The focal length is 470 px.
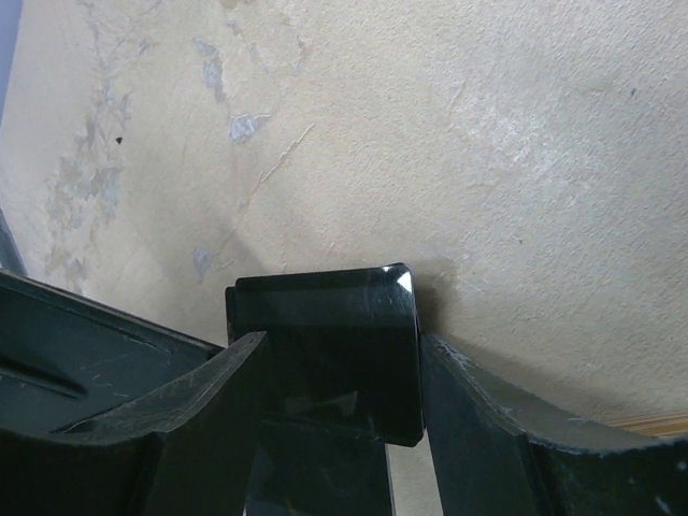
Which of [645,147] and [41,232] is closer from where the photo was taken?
[645,147]

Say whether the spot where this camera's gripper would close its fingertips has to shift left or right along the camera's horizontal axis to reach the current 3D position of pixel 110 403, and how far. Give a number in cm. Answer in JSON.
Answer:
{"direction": "left", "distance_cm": 6.6}

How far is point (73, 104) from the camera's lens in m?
0.332

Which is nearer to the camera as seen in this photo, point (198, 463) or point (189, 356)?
point (198, 463)

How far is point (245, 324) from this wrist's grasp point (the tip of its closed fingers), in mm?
56

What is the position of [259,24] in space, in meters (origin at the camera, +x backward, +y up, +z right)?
(-0.203, 0.101, -0.037)

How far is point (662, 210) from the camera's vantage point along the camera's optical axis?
11.1 centimetres

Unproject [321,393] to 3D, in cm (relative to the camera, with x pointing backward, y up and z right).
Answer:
(-16.9, -4.9, -0.8)

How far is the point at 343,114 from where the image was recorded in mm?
174

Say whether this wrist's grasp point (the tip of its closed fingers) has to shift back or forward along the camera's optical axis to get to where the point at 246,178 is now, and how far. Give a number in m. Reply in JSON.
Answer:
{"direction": "forward", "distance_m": 0.063}

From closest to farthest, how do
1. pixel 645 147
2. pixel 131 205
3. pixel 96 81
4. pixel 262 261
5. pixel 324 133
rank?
pixel 645 147, pixel 324 133, pixel 262 261, pixel 131 205, pixel 96 81

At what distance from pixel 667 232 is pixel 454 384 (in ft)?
0.211

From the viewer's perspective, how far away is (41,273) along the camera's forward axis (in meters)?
0.385

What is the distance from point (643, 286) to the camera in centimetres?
11.3

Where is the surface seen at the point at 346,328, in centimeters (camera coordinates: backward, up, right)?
(-16.0, -2.4, 0.1)

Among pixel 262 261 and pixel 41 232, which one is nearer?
pixel 262 261

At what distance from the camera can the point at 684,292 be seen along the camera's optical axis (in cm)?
10.8

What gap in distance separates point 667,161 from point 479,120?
0.050m

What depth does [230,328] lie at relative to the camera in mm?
195

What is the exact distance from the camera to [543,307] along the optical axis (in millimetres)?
129

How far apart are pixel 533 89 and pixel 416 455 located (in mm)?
120

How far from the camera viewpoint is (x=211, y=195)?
22.8cm

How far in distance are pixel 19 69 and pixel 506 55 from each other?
17.34 inches

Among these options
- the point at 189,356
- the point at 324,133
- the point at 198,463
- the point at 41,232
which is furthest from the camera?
the point at 41,232

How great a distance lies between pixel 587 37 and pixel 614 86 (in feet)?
0.051

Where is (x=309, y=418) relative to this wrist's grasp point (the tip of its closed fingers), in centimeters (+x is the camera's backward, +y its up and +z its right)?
(-2.6, -3.2, -1.2)

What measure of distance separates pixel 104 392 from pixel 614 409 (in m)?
0.139
